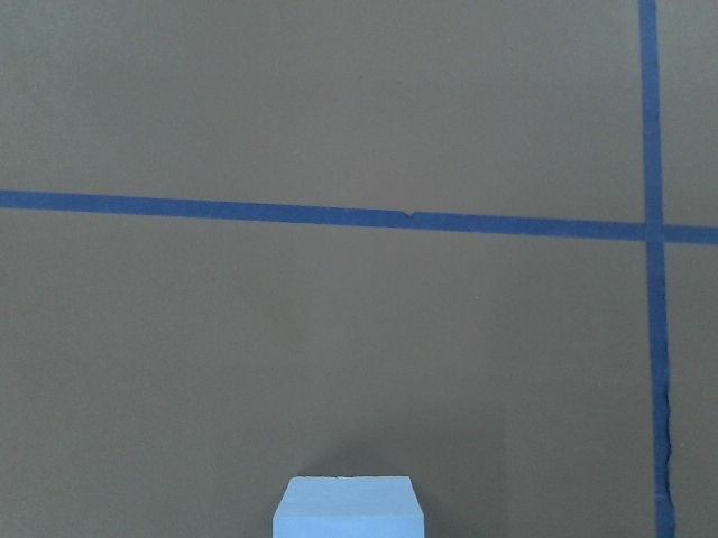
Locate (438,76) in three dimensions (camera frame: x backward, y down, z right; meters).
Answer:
(-0.296, -0.111, 0.045)

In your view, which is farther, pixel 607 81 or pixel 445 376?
pixel 607 81

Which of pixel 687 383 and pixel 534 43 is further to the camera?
pixel 534 43

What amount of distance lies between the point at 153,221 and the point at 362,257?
0.12m

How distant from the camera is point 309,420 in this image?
271 millimetres

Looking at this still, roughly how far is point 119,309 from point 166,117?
11.1cm

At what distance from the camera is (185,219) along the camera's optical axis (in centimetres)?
28.6

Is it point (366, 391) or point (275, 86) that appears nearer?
point (366, 391)

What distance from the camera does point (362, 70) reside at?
11.70 inches

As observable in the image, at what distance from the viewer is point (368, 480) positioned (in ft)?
0.85

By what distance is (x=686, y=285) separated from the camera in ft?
0.92

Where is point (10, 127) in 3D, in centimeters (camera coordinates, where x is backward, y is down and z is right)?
(-29.3, -8.2, -19.7)

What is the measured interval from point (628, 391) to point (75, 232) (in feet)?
1.01

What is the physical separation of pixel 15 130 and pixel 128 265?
0.340 ft

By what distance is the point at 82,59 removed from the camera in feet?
0.98

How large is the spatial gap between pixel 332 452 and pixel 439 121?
0.619 ft

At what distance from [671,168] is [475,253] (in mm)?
121

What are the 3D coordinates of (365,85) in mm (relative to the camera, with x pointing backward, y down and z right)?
(-296, -106, 4)

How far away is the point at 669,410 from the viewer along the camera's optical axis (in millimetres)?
271

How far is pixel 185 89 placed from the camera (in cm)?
29.6

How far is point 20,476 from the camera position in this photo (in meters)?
0.27
